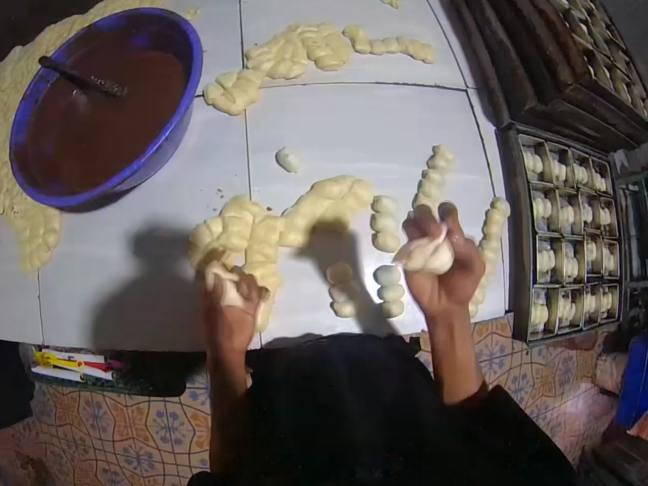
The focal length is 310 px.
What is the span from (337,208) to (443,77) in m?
0.413

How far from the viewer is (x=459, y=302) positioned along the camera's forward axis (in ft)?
0.986

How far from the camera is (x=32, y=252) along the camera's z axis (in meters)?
0.448

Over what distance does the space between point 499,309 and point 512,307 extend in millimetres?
46

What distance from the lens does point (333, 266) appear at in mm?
511

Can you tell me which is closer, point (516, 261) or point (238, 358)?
point (238, 358)

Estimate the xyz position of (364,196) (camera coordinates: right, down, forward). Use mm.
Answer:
(73, -81, 539)

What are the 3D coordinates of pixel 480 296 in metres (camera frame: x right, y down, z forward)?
(0.308, 0.098, 0.543)

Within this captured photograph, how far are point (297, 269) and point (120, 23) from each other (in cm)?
64.7

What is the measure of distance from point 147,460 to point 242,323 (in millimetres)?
1574

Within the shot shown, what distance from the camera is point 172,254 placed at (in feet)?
1.663

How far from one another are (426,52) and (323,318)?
0.622 metres

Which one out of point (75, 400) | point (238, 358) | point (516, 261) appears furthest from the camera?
point (75, 400)

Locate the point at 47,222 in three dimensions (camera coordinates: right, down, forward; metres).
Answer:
(-0.569, -0.052, 0.456)

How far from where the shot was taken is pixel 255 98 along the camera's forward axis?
1.789ft

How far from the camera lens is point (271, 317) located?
50.2 centimetres

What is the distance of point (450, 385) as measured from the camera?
13.35 inches

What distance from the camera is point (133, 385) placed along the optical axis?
604 millimetres

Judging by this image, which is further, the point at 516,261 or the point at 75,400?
the point at 75,400

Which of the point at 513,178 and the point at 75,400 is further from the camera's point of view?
the point at 75,400

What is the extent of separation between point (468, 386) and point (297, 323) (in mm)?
294

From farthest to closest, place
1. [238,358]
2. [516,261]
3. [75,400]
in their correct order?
1. [75,400]
2. [516,261]
3. [238,358]

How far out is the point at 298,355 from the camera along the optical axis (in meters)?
0.458
